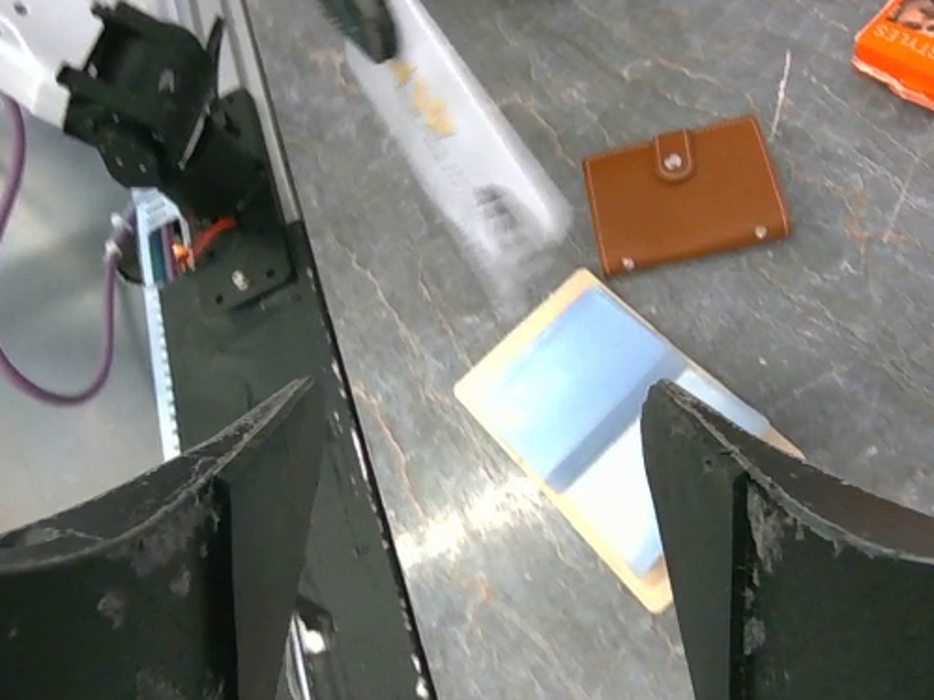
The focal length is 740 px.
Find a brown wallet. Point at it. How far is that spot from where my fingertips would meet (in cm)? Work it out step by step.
Where the fingertips would meet: pixel (480, 396), depth ≈ 14.9 cm
Brown wallet: pixel (691, 193), depth ≈ 41.3 cm
Forward = object depth − fingertip depth = 41.3 − 14.9 = 26.4 cm
Right of the fingertips ≈ 11.5 cm
Down from the fingertips ≈ -8.3 cm
Straight-line distance = √(forward² + right² + down²) = √(26.4² + 11.5² + (-8.3)²) = 30.0 cm
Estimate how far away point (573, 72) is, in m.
0.498
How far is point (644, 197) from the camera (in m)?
0.422
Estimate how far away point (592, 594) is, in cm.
35.6
